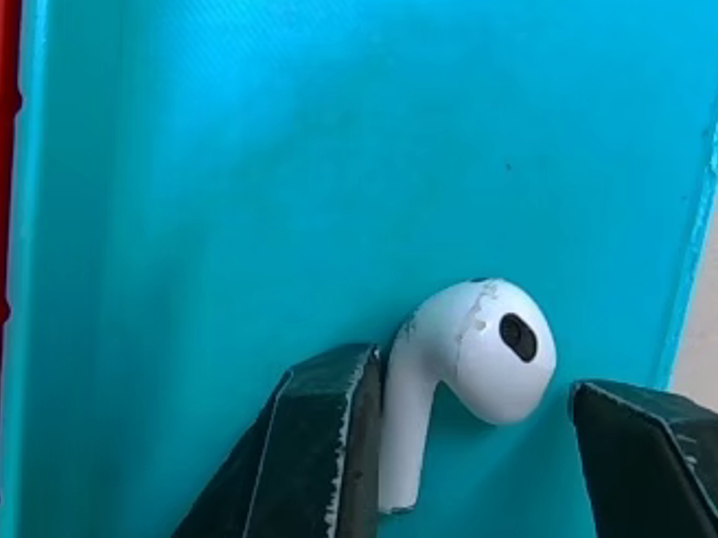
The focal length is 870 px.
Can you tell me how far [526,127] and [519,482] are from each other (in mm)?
43

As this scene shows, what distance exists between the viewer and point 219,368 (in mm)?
98

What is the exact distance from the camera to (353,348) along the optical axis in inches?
3.83

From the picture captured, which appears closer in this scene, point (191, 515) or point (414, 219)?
point (191, 515)

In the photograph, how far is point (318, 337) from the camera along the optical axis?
0.328ft

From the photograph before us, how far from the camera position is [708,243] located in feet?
0.347

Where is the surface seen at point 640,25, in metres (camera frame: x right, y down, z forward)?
(0.032, -0.028, 0.099)

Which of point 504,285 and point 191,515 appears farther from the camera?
point 504,285

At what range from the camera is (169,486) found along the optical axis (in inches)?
3.83

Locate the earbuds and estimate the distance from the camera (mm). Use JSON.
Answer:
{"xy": [467, 348], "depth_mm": 88}

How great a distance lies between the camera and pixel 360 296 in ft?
0.329

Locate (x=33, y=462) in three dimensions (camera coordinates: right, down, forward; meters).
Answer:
(-0.027, 0.017, 0.074)

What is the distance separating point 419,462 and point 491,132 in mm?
38

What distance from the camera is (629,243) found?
0.103 m

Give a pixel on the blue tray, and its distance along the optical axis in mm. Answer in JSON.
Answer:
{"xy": [213, 108], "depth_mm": 95}

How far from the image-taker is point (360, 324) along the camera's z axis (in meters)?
0.101

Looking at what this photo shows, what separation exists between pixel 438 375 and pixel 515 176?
2.5cm
